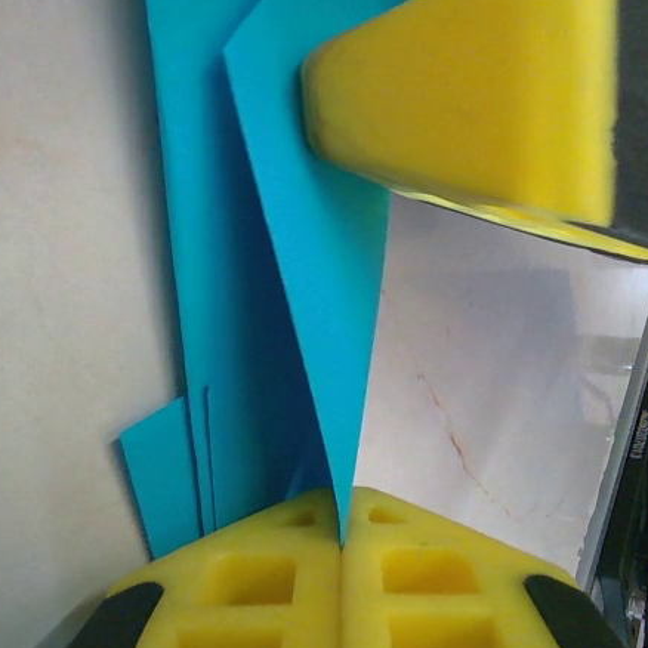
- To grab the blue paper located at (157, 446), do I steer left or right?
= left
